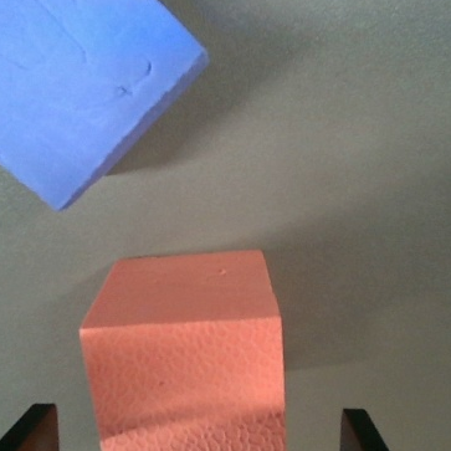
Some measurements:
### After rotating the frame by 180°, which direction from the orange block @ (180,332), left or right, would you look to find the purple block @ (40,49)?
Right

### To get the purple block @ (40,49) out of the picture by the longest sideways route, do I slide it left or right?
Right

